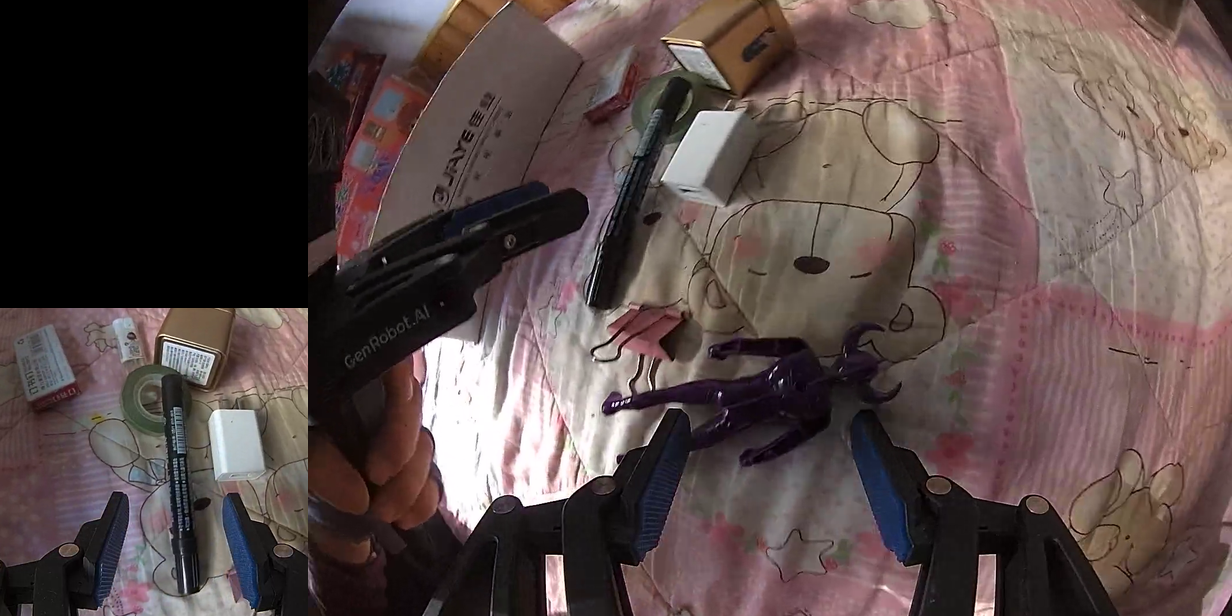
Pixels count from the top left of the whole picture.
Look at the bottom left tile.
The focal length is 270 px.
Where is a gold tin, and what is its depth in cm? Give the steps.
Pixel: (194, 341)
Edges: (159, 330), (228, 351)
Apparent size = √((228 − 159)² + (351 − 330)²) = 72 px
Physical size ≈ 4.6 cm
Depth = focal length × physical size ÷ apparent size = 270 × 4.6 ÷ 72 = 17.2 cm
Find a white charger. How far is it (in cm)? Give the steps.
Pixel: (236, 444)
Edges: (211, 448), (261, 441)
Apparent size = √((261 − 211)² + (448 − 441)²) = 50 px
Physical size ≈ 3.2 cm
Depth = focal length × physical size ÷ apparent size = 270 × 3.2 ÷ 50 = 17.3 cm
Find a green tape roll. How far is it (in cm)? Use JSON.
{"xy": [149, 398], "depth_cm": 18.1}
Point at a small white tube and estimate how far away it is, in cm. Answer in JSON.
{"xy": [127, 341], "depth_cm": 20.0}
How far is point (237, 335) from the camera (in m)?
0.23
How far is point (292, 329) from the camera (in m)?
0.24
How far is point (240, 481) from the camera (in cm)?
17.0
